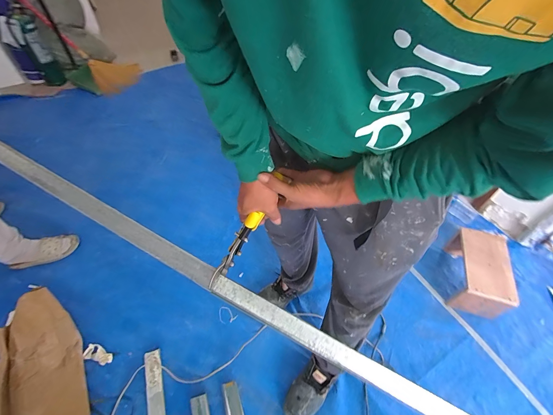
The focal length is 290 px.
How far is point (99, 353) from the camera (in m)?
1.015
